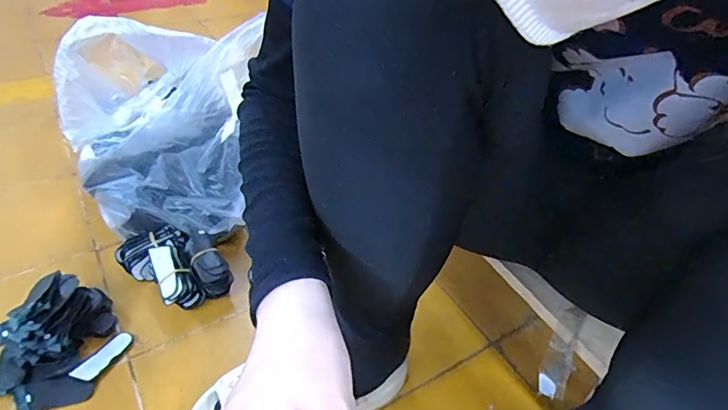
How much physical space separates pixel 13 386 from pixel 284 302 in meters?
0.439

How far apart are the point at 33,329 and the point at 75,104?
0.280 meters

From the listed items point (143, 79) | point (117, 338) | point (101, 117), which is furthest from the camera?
point (143, 79)

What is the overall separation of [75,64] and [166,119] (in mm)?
121

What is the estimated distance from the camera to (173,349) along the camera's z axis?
56.9 centimetres

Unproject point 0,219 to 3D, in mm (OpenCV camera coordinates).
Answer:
(-546, 21, 707)

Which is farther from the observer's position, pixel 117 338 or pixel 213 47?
pixel 213 47

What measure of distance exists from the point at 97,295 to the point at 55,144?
57.0 cm

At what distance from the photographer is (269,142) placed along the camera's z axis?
0.348 metres

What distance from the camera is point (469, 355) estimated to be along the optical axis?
591mm

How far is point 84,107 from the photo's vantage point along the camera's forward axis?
615 millimetres

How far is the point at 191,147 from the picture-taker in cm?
68.3

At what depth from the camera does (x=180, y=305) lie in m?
0.592

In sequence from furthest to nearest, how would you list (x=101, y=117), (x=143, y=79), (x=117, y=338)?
(x=143, y=79)
(x=101, y=117)
(x=117, y=338)

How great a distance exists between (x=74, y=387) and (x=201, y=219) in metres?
0.248

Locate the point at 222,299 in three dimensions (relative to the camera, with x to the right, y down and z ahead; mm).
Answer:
(-188, 126, 625)

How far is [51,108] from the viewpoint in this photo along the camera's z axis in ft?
3.319

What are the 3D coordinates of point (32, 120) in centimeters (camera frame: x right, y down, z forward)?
(-68.3, -17.3, 96.8)

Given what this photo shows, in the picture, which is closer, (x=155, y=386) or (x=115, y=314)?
(x=155, y=386)

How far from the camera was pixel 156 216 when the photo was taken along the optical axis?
2.163ft

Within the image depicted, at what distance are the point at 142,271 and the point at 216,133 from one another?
215 mm

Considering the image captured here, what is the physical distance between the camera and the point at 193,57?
641 mm
